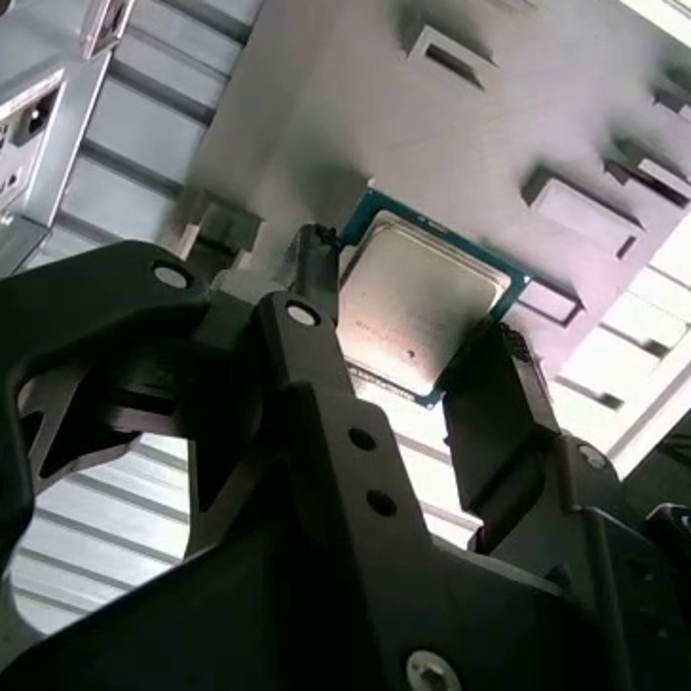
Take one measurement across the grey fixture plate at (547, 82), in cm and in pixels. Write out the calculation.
Physical size ≈ 21.5 cm
Edge pixels: (261, 14), (641, 268)
Apparent size = √((641 − 261)² + (268 − 14)²) = 457 px
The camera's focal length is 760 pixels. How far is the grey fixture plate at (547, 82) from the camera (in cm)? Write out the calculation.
Depth = focal length × physical size / apparent size = 760 × 21.5 / 457 = 35.8 cm
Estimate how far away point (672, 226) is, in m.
0.36
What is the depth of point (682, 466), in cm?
146.8
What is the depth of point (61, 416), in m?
0.10
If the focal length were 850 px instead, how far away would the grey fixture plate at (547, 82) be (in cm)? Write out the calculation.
Depth = focal length × physical size / apparent size = 850 × 21.5 / 457 = 40.0 cm
